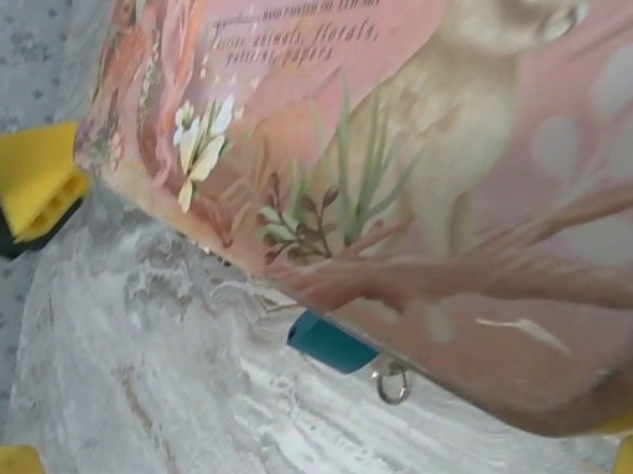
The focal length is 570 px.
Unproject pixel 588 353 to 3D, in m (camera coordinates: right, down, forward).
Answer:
(0.032, 0.014, 0.066)

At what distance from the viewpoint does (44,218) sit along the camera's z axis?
0.29 metres

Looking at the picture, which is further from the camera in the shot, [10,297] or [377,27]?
[10,297]

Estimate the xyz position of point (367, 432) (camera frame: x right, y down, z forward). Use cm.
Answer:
(1.8, 7.0, 20.3)

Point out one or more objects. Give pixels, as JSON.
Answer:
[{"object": "padlock", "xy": [330, 341]}]

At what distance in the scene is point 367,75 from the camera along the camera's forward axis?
4.06 inches

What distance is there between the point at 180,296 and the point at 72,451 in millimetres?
197

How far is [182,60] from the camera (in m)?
0.17

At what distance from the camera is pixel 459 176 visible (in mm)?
84

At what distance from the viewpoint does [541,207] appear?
0.241 feet

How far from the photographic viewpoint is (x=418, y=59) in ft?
0.31

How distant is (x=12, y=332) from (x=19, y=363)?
91 mm

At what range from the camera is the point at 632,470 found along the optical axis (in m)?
0.09

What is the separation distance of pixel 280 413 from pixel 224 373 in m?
0.05

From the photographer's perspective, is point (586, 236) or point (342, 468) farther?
point (342, 468)

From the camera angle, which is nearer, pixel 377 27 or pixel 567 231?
pixel 567 231

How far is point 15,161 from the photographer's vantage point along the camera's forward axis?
283 millimetres

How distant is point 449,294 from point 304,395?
0.16 m
